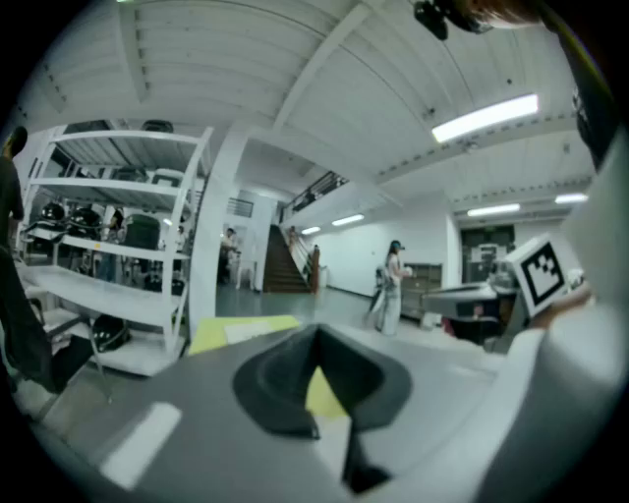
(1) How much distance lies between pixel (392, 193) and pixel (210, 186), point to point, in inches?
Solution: About 127.7 in
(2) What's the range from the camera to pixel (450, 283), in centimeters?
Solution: About 242.8 cm
